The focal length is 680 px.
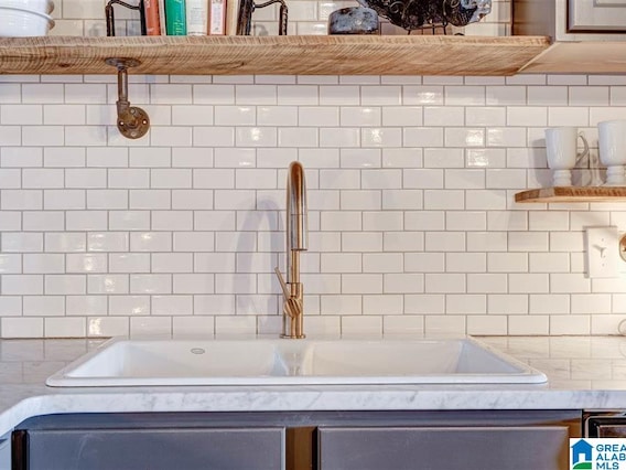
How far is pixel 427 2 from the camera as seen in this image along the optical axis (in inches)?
63.9

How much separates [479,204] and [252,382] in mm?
897

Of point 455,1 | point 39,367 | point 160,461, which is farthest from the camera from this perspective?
point 455,1

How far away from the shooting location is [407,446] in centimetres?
117

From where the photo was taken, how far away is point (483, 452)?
117cm

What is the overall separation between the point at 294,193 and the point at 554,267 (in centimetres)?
75

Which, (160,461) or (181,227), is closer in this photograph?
(160,461)

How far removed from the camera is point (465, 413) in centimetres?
119

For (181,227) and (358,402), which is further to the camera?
(181,227)

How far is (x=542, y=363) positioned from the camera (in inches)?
56.0

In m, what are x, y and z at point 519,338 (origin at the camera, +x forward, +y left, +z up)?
(1.79, -0.54, -0.27)

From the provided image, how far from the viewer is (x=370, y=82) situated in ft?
5.96

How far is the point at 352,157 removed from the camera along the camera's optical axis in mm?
1810

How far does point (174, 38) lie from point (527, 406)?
1066 mm

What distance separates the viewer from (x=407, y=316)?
1.81 meters

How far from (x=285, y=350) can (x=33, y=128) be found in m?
0.87

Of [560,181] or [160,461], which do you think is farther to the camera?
[560,181]

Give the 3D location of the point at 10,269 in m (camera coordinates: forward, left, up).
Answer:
(1.76, 0.79, -0.09)

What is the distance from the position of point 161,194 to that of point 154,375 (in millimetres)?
471

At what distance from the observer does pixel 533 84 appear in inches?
72.4

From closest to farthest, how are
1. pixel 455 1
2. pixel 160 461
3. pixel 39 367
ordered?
pixel 160 461 < pixel 39 367 < pixel 455 1

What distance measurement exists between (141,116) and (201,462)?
0.96 meters

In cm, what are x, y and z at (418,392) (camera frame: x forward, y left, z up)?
(116, -18, -27)
